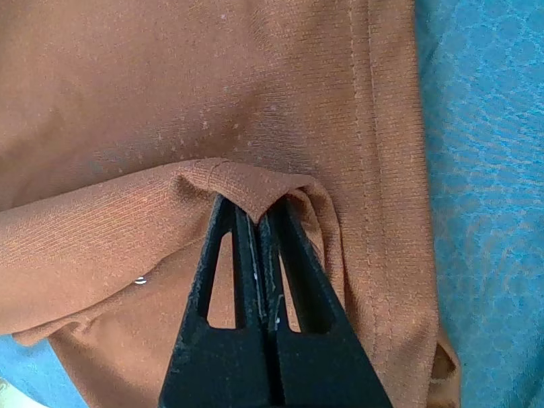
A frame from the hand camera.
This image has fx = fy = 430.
Question: Am I right that the leg fabric seen at x=245, y=179 is closer to the camera than the point at x=421, y=404, or not?
Options: No | Yes
Answer: Yes

Question: Quick one: depth of the point at x=56, y=40?
Options: 45 cm | 29 cm | 18 cm | 12 cm
Answer: 18 cm

Question: Depth to the point at x=517, y=166, please.
Options: 31 cm | 15 cm
Answer: 15 cm

Question: Along the viewing direction, how far away is the point at x=520, y=242?
Options: 22 cm | 15 cm
Answer: 15 cm

